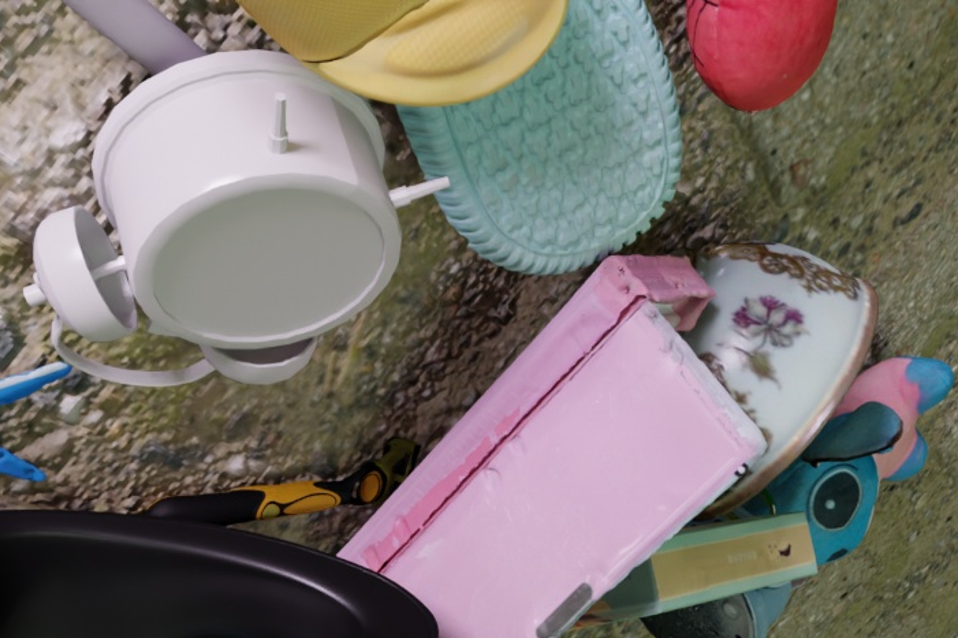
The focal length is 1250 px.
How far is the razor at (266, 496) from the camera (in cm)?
61.0
